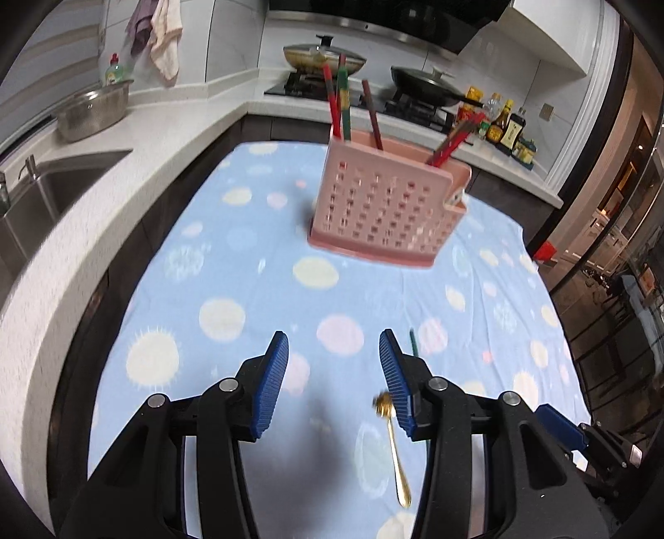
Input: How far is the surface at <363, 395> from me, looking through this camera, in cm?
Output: 21.6 cm
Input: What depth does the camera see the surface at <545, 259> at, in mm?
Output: 1188 mm
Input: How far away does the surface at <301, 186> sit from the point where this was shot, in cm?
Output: 41.2 cm
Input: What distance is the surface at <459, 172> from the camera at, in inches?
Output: 11.4 in
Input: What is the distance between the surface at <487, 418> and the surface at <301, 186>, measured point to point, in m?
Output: 0.411 m
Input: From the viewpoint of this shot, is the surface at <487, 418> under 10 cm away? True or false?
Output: True
